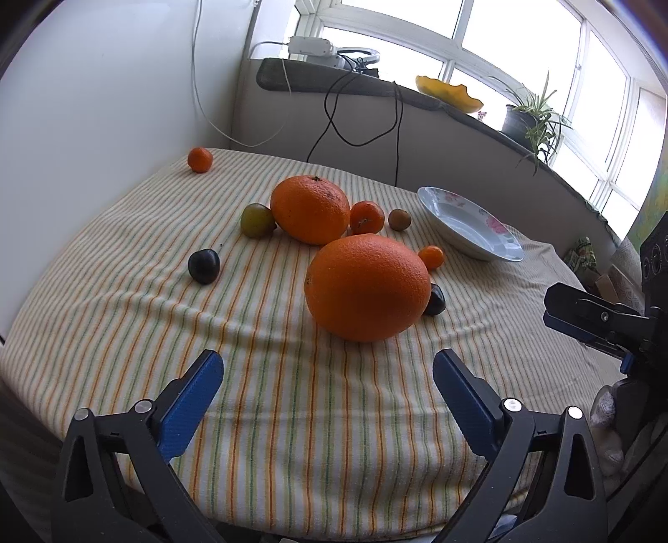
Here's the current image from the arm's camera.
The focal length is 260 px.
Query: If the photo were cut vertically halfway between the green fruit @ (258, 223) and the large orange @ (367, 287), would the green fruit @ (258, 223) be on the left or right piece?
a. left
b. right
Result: a
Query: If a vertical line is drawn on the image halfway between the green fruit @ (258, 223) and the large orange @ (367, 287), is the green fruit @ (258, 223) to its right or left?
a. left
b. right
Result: a
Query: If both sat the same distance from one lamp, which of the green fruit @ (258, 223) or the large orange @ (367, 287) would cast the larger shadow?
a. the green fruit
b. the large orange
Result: b
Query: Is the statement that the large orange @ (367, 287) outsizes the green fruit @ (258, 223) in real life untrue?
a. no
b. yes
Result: a
